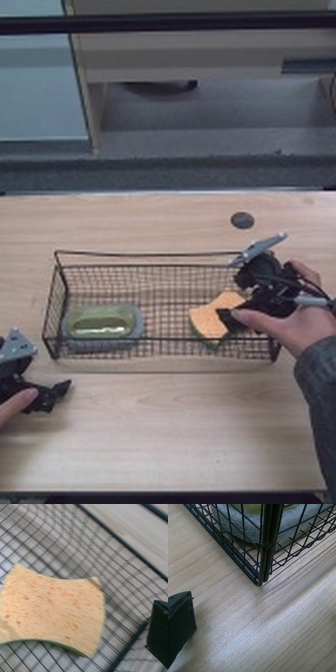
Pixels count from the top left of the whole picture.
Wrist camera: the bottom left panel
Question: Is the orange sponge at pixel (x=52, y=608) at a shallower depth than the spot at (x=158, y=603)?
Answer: Nope.

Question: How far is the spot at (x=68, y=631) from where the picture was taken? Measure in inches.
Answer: Roughly 7.0 in.

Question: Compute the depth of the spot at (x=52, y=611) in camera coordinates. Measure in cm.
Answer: Roughly 17.9 cm.

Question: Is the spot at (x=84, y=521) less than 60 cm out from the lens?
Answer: Yep.

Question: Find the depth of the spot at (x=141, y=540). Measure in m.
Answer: Roughly 0.269 m.

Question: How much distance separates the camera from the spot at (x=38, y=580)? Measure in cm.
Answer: Roughly 18.7 cm.

